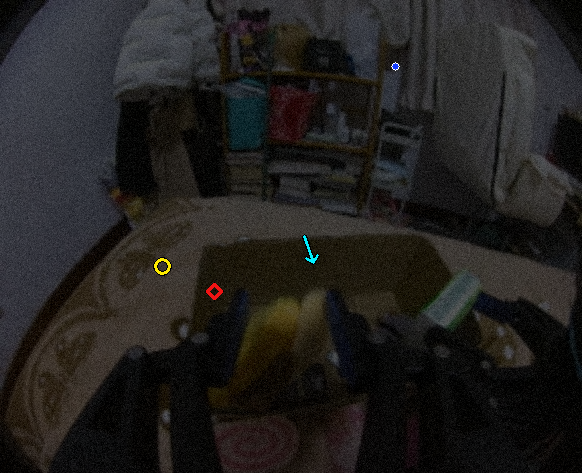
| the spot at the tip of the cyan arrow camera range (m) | 0.23 |
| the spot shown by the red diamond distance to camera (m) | 0.22 |
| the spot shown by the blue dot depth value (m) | 0.83 |
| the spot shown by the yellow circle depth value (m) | 0.32 |
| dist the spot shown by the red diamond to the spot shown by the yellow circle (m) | 0.16 |
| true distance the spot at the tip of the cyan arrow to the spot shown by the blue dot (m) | 1.24 |
